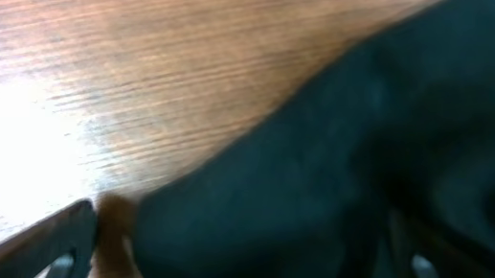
How far away is the fabric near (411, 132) from the hand's fingertips? Measure in centimetres. Answer: 7.2
